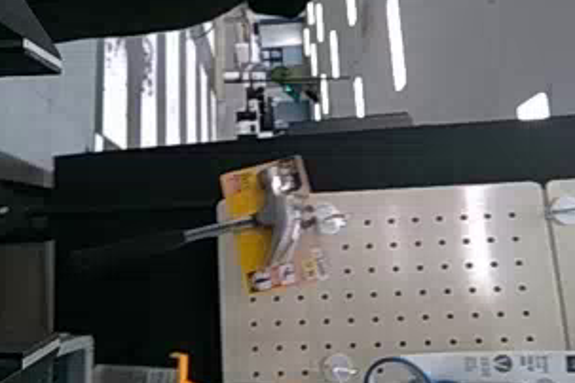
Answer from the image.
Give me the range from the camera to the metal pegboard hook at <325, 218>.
504 mm

